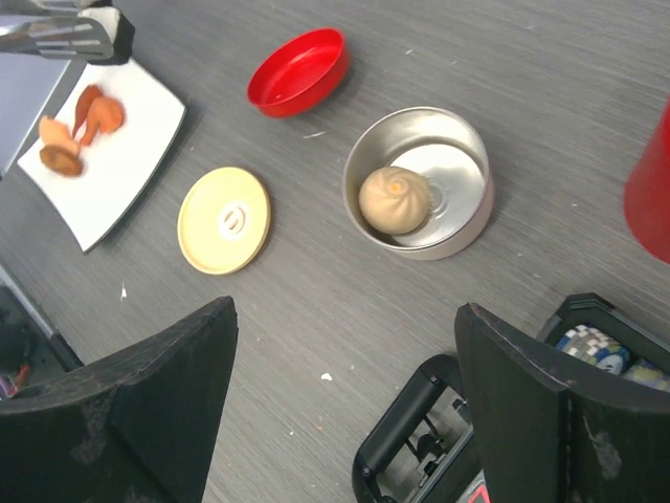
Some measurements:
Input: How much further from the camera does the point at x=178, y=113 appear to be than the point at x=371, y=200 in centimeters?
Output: 14.6
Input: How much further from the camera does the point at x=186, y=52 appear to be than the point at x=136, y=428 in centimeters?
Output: 48.9
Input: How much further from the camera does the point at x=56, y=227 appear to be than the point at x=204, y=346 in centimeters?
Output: 49.9
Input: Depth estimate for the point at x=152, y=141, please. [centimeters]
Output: 54.5
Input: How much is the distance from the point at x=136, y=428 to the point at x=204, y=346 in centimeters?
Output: 3.7
